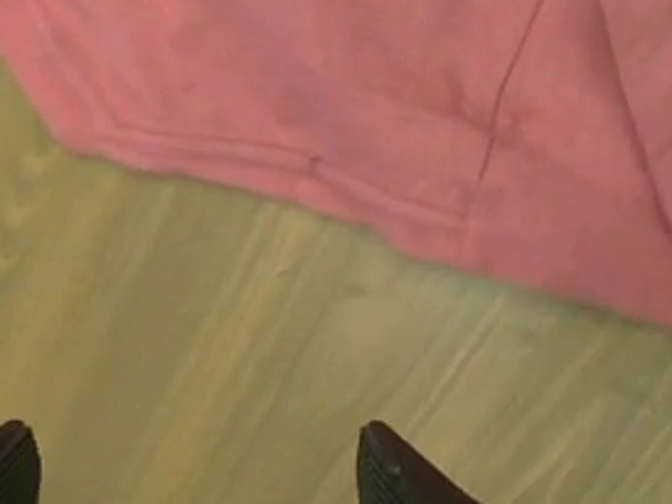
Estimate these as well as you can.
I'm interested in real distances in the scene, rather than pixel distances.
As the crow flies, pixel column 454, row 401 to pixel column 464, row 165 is 7.3 centimeters.
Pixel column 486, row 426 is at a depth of 30.4 centimeters.
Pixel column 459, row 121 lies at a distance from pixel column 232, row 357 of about 11.1 centimeters.
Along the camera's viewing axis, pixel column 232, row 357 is 33.2 centimeters out.
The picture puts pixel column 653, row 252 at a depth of 28.1 centimeters.
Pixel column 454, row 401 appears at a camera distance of 30.6 centimeters.
